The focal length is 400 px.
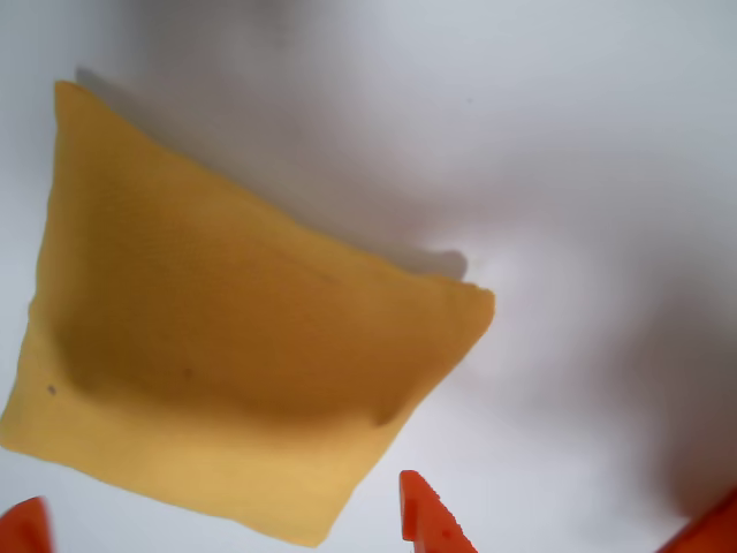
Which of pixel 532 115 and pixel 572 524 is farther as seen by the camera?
pixel 572 524

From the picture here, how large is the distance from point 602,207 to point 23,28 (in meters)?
0.17

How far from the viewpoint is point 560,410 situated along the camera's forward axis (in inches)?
5.92

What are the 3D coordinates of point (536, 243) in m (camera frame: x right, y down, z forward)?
(0.054, -0.012, 0.127)

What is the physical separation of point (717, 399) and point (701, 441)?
0.065 ft

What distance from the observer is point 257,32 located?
106 millimetres

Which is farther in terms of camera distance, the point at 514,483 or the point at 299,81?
the point at 514,483

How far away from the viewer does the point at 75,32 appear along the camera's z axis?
102 mm

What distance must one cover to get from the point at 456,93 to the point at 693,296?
0.10 metres

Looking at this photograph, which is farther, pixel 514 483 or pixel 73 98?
pixel 514 483

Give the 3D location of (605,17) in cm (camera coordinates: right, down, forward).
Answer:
(6.4, -7.1, 10.6)

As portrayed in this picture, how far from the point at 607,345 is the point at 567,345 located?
14 millimetres

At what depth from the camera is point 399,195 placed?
0.12 metres

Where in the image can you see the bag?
(230, 356)

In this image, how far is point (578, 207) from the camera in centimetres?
12.3

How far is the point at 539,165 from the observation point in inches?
4.66

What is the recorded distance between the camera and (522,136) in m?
0.12

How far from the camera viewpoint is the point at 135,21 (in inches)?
4.04
